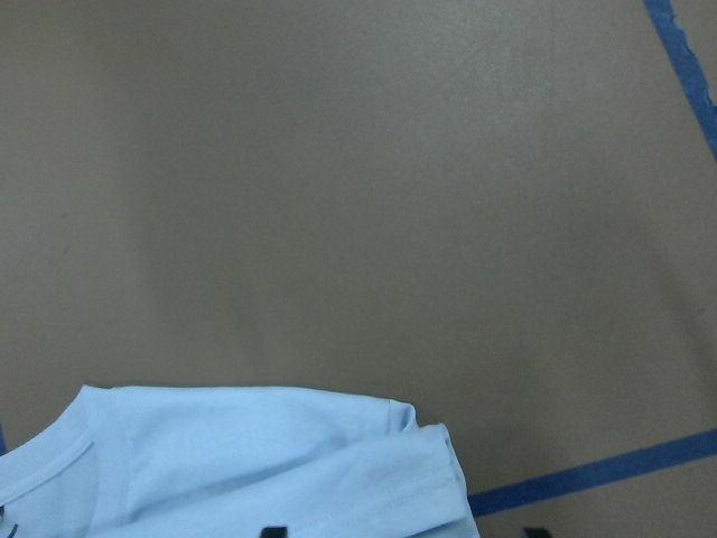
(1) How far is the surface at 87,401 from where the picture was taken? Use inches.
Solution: Depth: 10.8 inches.
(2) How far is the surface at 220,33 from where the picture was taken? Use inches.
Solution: Depth: 10.9 inches.
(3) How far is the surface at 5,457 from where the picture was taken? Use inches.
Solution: Depth: 11.2 inches.
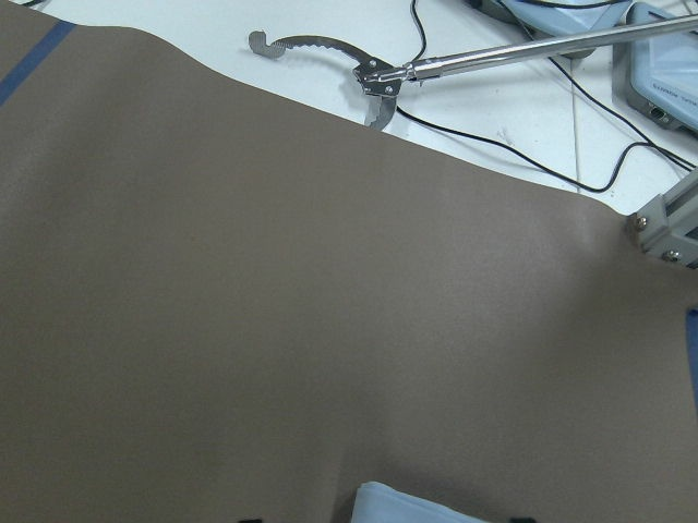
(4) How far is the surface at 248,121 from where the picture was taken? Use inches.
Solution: Depth: 11.1 inches.
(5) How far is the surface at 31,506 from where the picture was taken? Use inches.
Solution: Depth: 7.1 inches.
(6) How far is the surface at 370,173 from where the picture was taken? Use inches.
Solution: Depth: 11.2 inches.
